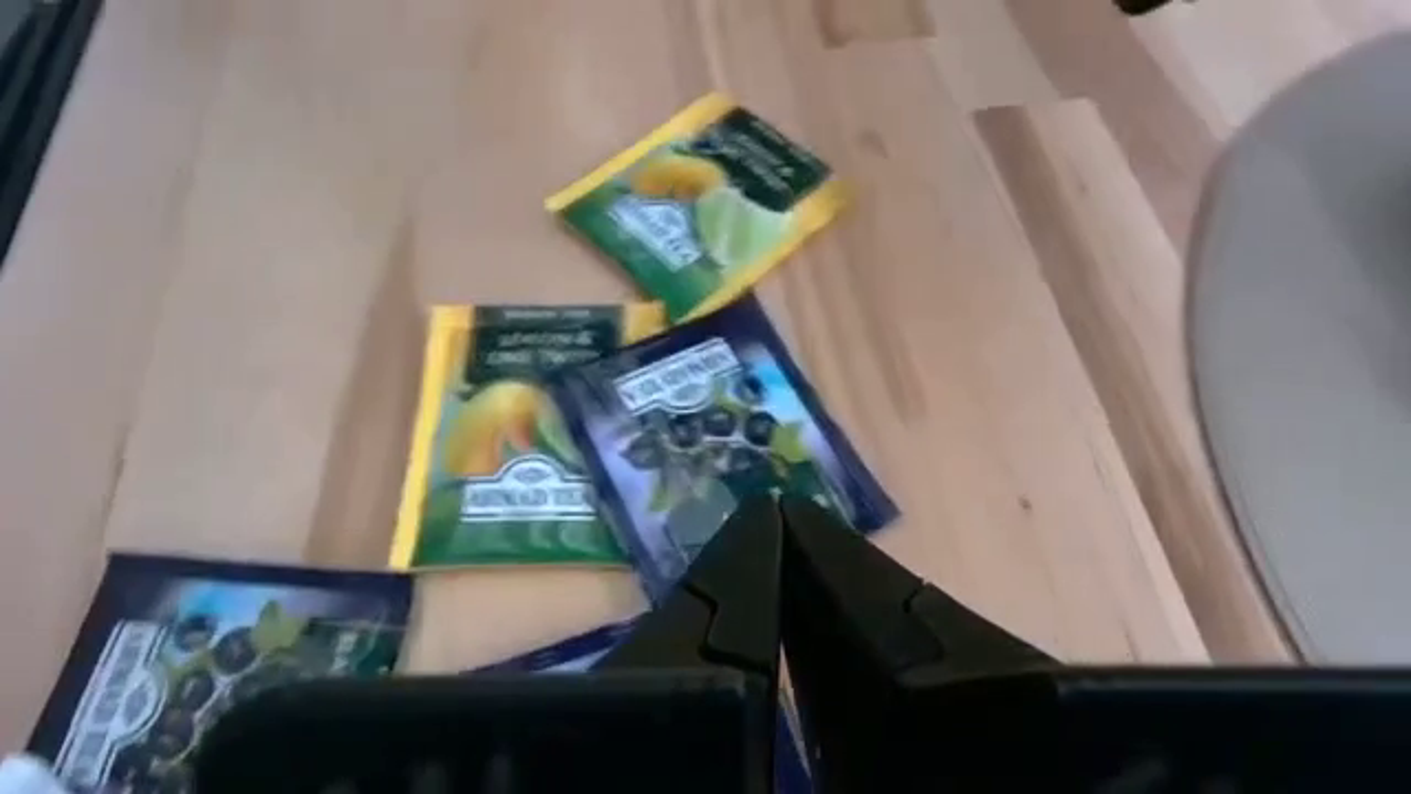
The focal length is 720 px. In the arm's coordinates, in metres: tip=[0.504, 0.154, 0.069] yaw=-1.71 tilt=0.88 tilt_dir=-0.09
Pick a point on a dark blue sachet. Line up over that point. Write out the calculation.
Dark blue sachet: at (717, 442)
Spot straight below the gripper: (780, 625)
Error right in the image ≈ -0.013 m
Error up in the image ≈ 0.045 m
Image right, in the arm's axes = (cos(yaw), sin(yaw)) = (cos(-1.71), sin(-1.71)) = (-0.139, -0.990)
Image up, in the arm's axes = (-sin(yaw), cos(yaw)) = (0.990, -0.139)
Move = error right × image right + error up × image up = -0.013 × (-0.139, -0.990) + 0.045 × (0.990, -0.139) = (0.046, 0.007) m
Target = tip + move = (0.504, 0.154) + (0.046, 0.007) = (0.550, 0.161) m
Length of the move = √(0.046² + 0.007²) = 0.047 m
Lined up already (within 0.02 m)? 0.047 ≥ 0.02, so no
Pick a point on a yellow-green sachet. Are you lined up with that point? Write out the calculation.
Yellow-green sachet: at (512, 437)
Spot straight below the gripper: (780, 625)
Error right in the image ≈ -0.066 m
Error up in the image ≈ 0.045 m
Image right, in the arm's axes = (cos(yaw), sin(yaw)) = (cos(-1.71), sin(-1.71)) = (-0.139, -0.990)
Image up, in the arm's axes = (-sin(yaw), cos(yaw)) = (0.990, -0.139)
Move = error right × image right + error up × image up = -0.066 × (-0.139, -0.990) + 0.045 × (0.990, -0.139) = (0.054, 0.059) m
Target = tip + move = (0.504, 0.154) + (0.054, 0.059) = (0.558, 0.213) m
Length of the move = √(0.054² + 0.059²) = 0.080 m
Lined up (within 0.02 m)? 0.080 ≥ 0.02, so no
